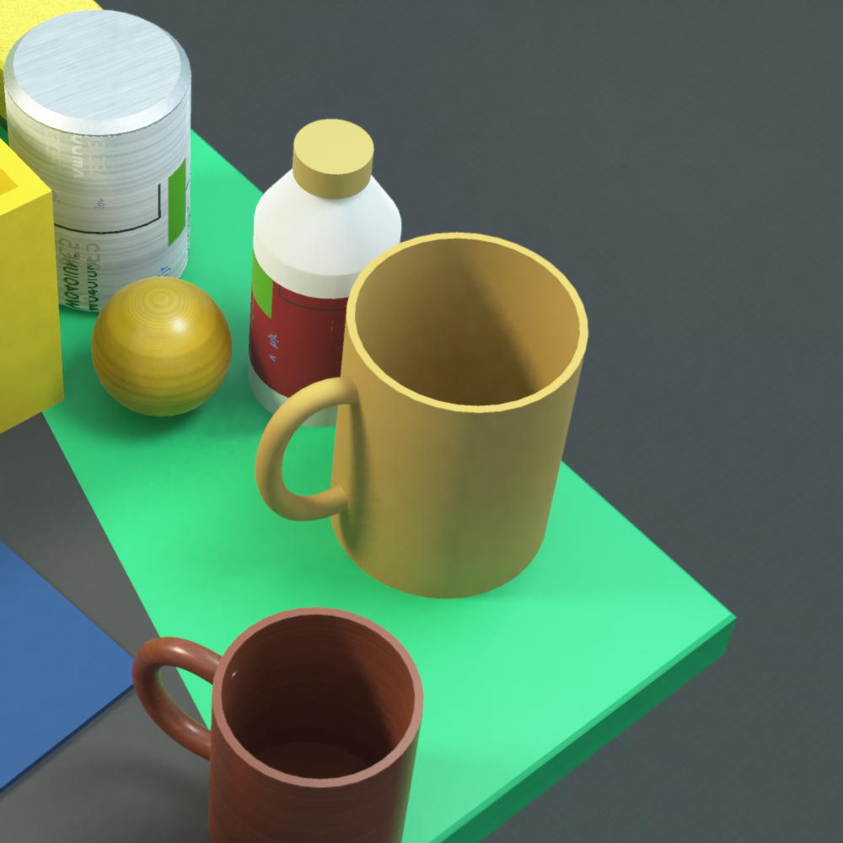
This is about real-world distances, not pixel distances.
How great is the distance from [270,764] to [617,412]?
1.08m

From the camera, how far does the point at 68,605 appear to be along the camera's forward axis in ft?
2.72

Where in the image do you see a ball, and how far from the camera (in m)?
(161,346), 0.855 m

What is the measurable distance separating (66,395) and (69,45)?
0.14 m

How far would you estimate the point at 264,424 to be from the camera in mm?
898

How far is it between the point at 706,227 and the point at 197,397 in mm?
1187

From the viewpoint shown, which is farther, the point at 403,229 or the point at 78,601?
the point at 403,229

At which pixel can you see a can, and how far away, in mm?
(105,147), 852 mm

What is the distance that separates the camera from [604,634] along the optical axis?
2.776 ft

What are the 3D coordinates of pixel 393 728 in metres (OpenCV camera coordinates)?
(-0.010, 0.107, 0.760)

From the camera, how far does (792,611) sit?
1.72m

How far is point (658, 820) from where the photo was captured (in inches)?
62.69

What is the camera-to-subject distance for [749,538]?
69.56 inches

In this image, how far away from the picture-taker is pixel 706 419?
1.84m

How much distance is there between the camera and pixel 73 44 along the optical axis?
873 mm

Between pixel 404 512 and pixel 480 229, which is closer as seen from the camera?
pixel 404 512

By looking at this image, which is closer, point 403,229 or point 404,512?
point 404,512

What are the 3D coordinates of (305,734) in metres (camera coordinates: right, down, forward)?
(-0.042, 0.114, 0.795)

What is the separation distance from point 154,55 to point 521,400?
225mm
